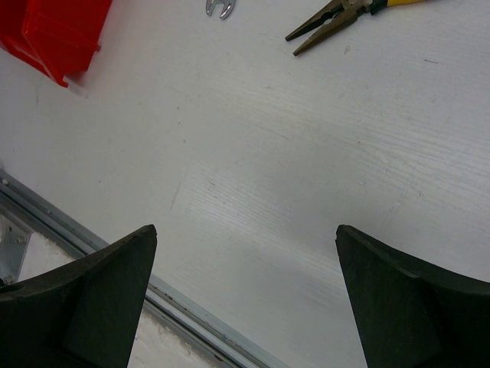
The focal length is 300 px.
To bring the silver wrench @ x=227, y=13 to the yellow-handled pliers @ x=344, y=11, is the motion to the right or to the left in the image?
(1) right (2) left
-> (1) right
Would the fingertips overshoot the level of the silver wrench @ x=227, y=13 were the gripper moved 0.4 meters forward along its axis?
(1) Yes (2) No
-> (1) Yes
